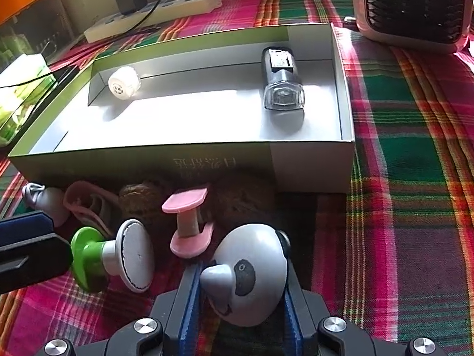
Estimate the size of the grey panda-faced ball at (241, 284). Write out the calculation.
Physical size ≈ 3.9 cm
Edges: (221, 317), (276, 230)
Size in pixels = √((276 - 221)² + (317 - 230)²) = 103 px
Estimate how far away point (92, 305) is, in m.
0.14
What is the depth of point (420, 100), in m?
0.18
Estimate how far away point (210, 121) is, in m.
0.21
